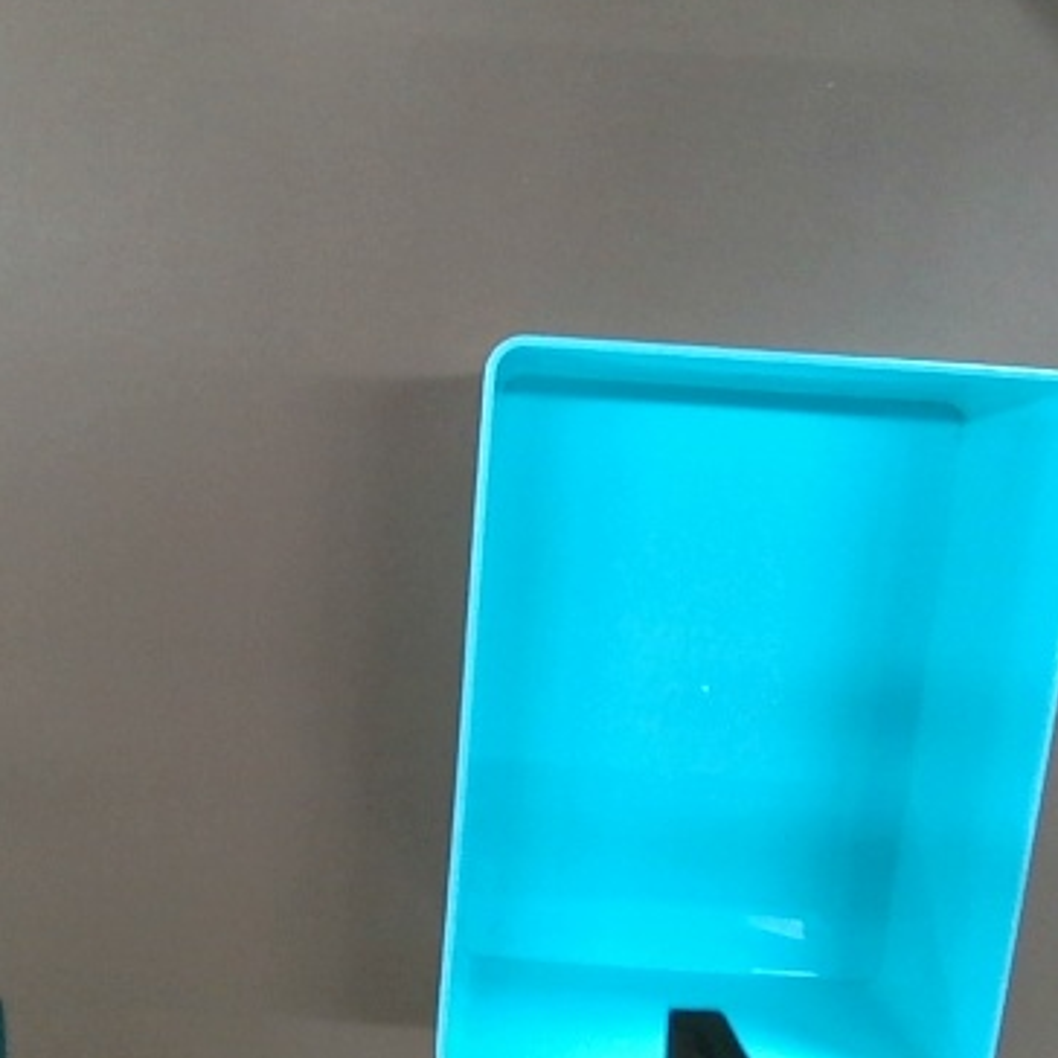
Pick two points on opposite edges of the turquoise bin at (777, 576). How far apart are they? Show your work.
Physical size ≈ 25.8 cm
Opposite edges: (464, 706), (1046, 749)
Size in the image = √((1046 - 464)² + (749 - 706)²) = 584 px
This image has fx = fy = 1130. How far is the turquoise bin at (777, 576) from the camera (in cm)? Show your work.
Distance from the camera = focal length × physical size / size in the image = 1130 × 25.8 / 584 = 49.9 cm
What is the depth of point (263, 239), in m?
0.523
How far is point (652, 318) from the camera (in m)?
0.525
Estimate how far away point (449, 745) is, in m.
0.565
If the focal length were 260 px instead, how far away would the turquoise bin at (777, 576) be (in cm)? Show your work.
Distance from the camera = focal length × physical size / size in the image = 260 × 25.8 / 584 = 11.5 cm
